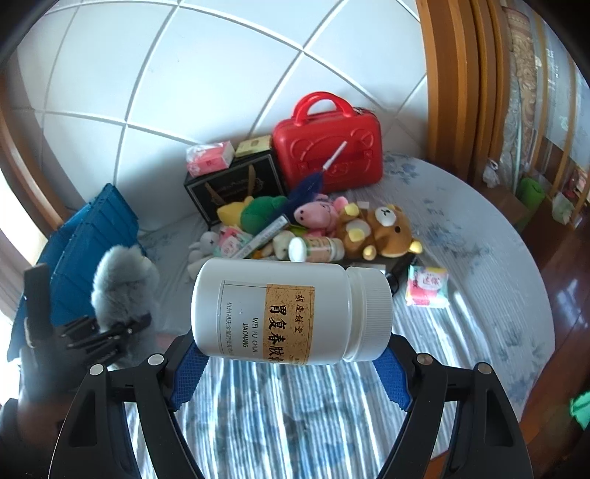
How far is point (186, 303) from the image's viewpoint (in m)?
0.536

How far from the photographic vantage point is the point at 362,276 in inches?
3.62

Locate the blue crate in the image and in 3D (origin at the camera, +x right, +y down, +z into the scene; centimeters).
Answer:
[99, 228], at (-50.1, -6.0, 43.6)

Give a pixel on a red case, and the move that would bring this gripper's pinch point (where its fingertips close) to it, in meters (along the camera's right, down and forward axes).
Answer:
(328,155), offset (0.096, -0.294, 0.438)

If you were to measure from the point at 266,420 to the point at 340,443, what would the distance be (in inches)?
5.46

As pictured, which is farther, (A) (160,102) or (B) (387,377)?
(A) (160,102)

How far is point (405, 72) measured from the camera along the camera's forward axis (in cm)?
55.8

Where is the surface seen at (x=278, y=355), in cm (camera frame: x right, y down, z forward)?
(-0.5, 3.9, 8.1)

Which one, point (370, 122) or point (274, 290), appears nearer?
point (274, 290)

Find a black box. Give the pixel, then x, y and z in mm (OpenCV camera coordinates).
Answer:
(236, 188), at (-162, -187, 638)

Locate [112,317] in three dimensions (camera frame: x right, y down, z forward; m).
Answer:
(-0.183, 0.067, 0.173)

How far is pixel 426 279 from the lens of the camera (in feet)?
1.257

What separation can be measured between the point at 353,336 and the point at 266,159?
1.982ft

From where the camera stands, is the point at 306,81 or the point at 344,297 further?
the point at 306,81

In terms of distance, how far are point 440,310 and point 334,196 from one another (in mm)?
442

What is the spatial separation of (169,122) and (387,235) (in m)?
0.698

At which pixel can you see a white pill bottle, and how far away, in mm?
[291,313], 79 mm

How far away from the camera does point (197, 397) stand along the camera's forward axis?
37.3cm

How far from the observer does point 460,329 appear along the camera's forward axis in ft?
1.107

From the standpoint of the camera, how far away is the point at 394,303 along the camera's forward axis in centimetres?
42.0

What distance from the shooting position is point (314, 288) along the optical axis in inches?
3.31
